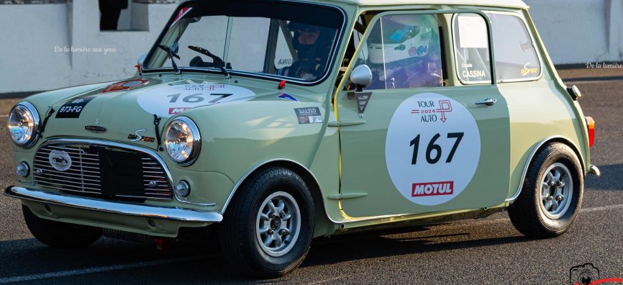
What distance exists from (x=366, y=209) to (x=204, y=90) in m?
1.18

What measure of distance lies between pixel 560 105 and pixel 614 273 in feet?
6.84

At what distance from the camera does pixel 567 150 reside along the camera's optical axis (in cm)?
1358

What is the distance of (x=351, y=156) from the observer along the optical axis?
11.5 metres

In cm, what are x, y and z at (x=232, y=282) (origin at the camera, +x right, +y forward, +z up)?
(-44, 1098, -77)

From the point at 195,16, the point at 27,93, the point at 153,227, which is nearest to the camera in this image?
the point at 153,227

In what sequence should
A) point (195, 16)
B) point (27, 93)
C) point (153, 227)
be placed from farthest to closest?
point (27, 93) > point (195, 16) > point (153, 227)

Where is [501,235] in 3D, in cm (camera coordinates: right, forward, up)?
(132, 1385, -64)

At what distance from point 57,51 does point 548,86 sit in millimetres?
15470

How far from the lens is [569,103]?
45.5 feet

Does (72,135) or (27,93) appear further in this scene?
(27,93)

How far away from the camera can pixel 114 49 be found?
29.4 meters

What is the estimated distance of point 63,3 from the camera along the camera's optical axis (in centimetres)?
2869

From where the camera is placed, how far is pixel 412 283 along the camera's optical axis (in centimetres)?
1128

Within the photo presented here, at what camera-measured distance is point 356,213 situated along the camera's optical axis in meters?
11.6

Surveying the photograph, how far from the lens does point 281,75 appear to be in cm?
1201

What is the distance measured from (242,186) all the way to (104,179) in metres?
0.79

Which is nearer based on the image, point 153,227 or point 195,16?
point 153,227

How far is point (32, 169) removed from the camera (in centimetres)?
1153

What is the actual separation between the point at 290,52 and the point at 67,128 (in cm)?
159

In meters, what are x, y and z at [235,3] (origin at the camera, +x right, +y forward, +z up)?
(-0.48, 12.71, 0.88)

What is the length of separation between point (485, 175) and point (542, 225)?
0.91m
